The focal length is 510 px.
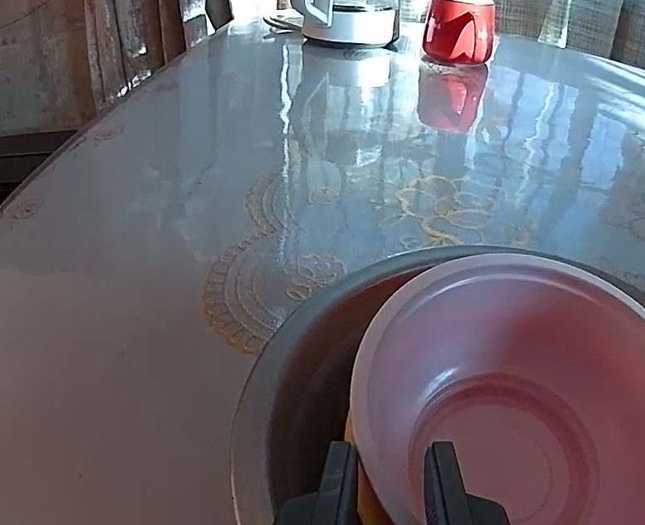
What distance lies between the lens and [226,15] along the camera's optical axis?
100.0 centimetres

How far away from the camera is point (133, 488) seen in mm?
170

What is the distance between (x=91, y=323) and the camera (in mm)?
238

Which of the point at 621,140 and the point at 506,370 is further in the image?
the point at 621,140

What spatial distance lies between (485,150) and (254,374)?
31.3cm

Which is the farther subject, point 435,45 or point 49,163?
point 435,45

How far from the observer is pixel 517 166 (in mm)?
374

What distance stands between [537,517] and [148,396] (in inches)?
6.41

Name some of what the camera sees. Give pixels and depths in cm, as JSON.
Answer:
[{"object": "red mug", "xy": [458, 26], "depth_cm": 55.6}, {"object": "translucent pink-white plastic bowl", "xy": [524, 416], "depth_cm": 17.6}, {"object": "table", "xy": [61, 325], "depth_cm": 23.8}, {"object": "large steel basin", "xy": [293, 374], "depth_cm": 14.9}]

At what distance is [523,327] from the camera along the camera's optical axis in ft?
0.573

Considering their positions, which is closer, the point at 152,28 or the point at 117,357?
the point at 117,357

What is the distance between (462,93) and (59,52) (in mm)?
1234

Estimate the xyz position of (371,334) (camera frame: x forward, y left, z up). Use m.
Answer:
(0.144, -0.014, -0.020)

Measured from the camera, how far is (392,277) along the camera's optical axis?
179 millimetres

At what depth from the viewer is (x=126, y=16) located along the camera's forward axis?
1.064m

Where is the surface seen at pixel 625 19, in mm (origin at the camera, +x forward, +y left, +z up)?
(918, -662, 585)

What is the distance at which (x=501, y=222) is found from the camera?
1.014 ft

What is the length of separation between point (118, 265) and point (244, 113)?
8.64 inches
